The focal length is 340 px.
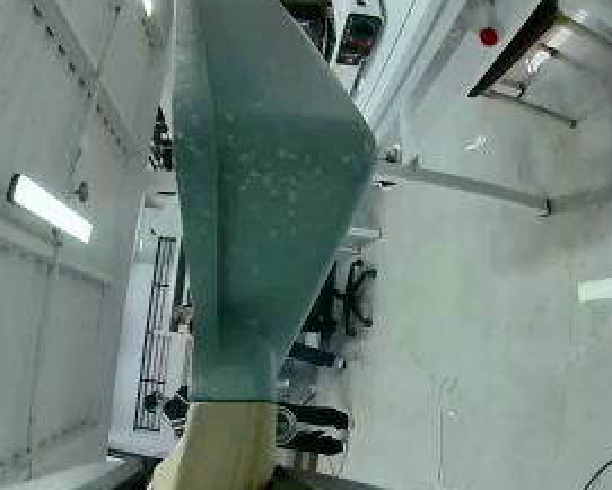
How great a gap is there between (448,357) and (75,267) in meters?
3.222

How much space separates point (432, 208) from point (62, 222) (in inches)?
104.77

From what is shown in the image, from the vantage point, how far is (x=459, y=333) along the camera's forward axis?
1635 millimetres

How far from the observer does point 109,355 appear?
3.863 meters

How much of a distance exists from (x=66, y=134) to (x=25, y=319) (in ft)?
6.162

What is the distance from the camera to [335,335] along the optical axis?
11.366 feet

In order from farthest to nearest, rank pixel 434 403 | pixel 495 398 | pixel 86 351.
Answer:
pixel 86 351, pixel 434 403, pixel 495 398

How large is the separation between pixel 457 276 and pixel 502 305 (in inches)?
14.66

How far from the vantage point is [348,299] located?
2.938m

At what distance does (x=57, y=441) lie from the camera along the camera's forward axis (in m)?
2.583

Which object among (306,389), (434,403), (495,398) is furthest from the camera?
(306,389)

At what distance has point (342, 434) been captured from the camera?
2.736m

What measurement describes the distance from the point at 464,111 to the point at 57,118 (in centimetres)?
324.2

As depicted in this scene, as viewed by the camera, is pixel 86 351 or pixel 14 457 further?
pixel 86 351

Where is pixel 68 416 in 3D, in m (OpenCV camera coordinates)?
(-2.644, 1.939, 2.925)

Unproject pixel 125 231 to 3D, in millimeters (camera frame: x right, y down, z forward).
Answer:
(-2475, -256, 4320)

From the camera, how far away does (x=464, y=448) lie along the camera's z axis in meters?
1.355

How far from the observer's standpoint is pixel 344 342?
3.281 metres

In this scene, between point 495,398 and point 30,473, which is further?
point 30,473

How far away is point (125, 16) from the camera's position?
375.6cm

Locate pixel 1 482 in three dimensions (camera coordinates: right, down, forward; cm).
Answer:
(-239.5, 190.8, 160.8)

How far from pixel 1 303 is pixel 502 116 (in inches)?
132.58

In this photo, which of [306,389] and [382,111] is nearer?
[382,111]
